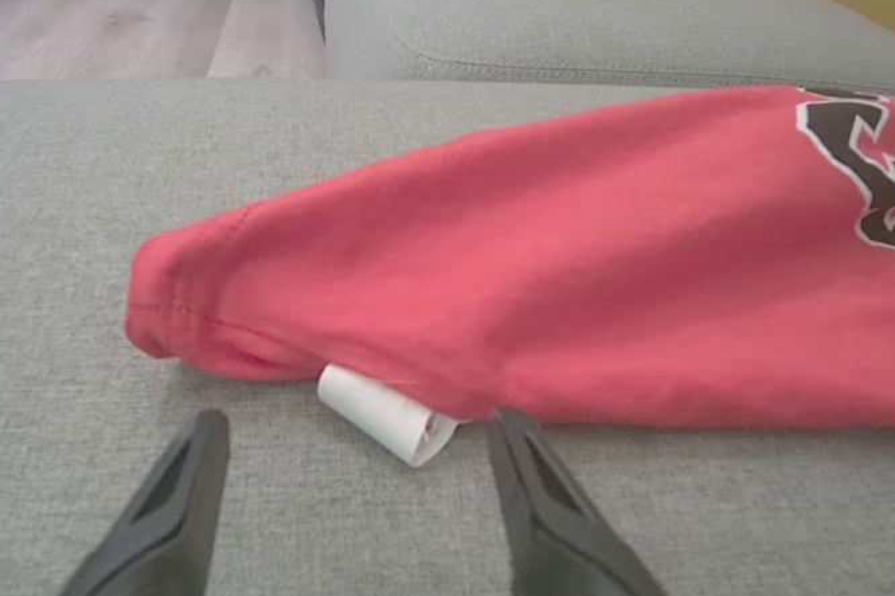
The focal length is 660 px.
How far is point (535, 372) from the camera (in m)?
0.146
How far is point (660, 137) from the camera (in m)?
0.190
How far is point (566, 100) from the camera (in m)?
0.322
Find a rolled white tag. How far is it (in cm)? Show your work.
Location: (387, 412)
Edge pixels: (318, 387), (443, 448)
Apparent span = sqrt((443 - 318)^2 + (448 - 387)^2) = 139 px
Real span: about 3.1 cm
Distance from the camera = focal length * real span / apparent span = 660 * 3.1 / 139 = 14.7 cm
